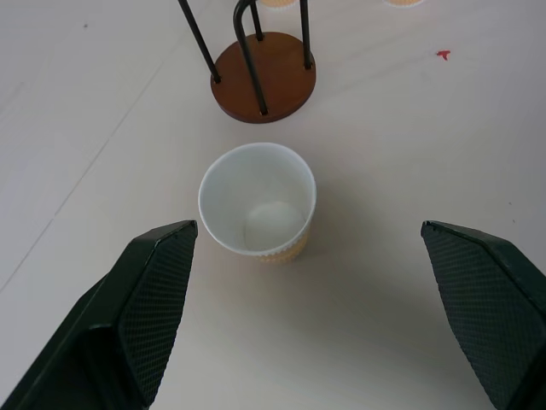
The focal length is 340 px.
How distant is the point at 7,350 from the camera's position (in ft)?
0.980

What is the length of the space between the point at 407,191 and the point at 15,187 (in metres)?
0.396

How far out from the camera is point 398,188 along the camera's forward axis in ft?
0.918

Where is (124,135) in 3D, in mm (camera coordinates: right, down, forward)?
(-155, -75, 351)

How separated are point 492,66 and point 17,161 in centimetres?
49.4

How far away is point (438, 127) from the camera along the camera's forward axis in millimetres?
291

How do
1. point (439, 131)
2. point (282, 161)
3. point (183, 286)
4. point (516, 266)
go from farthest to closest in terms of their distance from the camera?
1. point (439, 131)
2. point (282, 161)
3. point (183, 286)
4. point (516, 266)

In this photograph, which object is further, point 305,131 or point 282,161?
point 305,131

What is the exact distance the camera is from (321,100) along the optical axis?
0.323 metres

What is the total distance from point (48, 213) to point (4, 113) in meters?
0.164

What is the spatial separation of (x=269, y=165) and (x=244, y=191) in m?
0.036

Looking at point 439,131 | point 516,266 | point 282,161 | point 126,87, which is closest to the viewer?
point 516,266

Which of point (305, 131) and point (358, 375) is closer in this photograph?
point (358, 375)

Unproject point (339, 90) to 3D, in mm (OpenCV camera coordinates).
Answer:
(64, -111, 322)

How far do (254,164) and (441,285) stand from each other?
0.163 metres

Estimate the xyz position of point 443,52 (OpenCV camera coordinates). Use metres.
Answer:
(0.161, -0.146, 0.314)

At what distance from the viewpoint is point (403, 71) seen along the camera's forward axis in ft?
1.037

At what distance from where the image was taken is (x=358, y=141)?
0.301 metres

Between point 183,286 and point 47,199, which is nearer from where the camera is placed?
point 183,286

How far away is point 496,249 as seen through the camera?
7.4 centimetres

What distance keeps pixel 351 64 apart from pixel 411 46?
0.060 meters

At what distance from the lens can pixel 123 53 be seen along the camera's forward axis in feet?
1.284

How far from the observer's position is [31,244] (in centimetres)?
33.0
